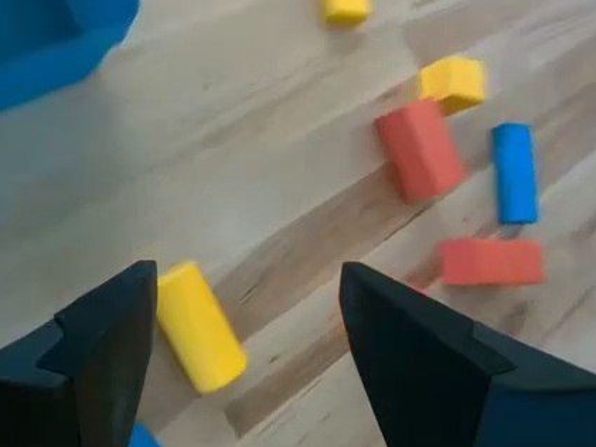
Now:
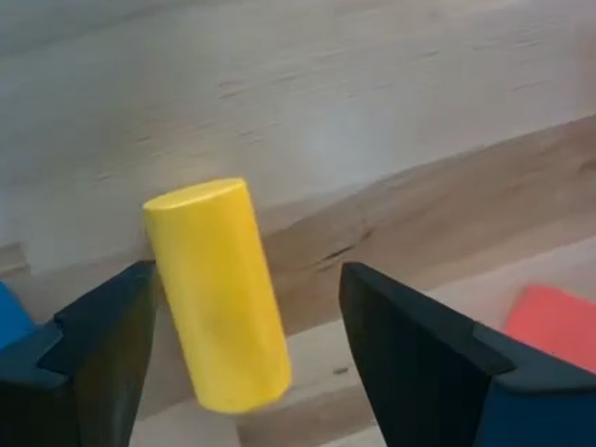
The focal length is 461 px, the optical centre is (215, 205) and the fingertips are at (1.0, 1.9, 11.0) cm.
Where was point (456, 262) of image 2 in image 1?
[314, 279]
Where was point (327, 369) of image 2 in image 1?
[266, 359]
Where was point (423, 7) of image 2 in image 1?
[258, 147]
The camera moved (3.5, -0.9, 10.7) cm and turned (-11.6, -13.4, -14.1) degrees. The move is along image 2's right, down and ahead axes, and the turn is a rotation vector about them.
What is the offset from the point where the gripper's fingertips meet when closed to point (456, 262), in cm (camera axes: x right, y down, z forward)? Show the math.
Match in image 1: (314, 279)
Lens distortion: small
Corrected for the turn = (314, 279) rotated by (11.6, 13.4, 14.1) degrees = (420, 225)
Shift in y = 225 − 262 = -37 px
Pixels from centre = 225 − 205 = 20 px
Depth = (focal length × move down − pixels from centre × move ahead) / shift = (461 × (-0.9) − 20 × 10.7) / (-37) = (-414.9 − 214) / (-37) = -628.9 / (-37) = 17.0 cm
Right of the camera = (x − centre x) × depth / focal length = (456 − 215) × 17.0 / 461 = 8.9 cm
Down from the camera = (y − centre y) × depth / focal length = (262 − 205) × 17.0 / 461 = 2.1 cm
Offset = (right, down, depth) − fingertips = (8.9, 2.1, 17.0) − (1.0, 1.9, 11.0) = (7.9, 0.2, 6.0) cm
Would closing now pinch that exact spot? no
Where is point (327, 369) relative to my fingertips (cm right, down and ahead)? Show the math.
Match in image 1: (266, 359)
Lens distortion: small
Corrected for the turn = (266, 359) rotated by (11.6, 13.4, 14.1) degrees = (345, 286)
Shift in y = 286 − 369 = -83 px
Pixels from centre = 286 − 205 = 81 px
Depth = (focal length × move down − pixels from centre × move ahead) / shift = (461 × (-0.9) − 81 × 10.7) / (-83) = (-414.9 − 866.7) / (-83) = -1281.6 / (-83) = 15.4 cm
Right of the camera = (x − centre x) × depth / focal length = (327 − 215) × 15.4 / 461 = 3.7 cm
Down from the camera = (y − centre y) × depth / focal length = (369 − 205) × 15.4 / 461 = 5.5 cm
Offset = (right, down, depth) − fingertips = (3.7, 5.5, 15.4) − (1.0, 1.9, 11.0) = (2.7, 3.6, 4.4) cm
Would closing now pinch that exact spot? no
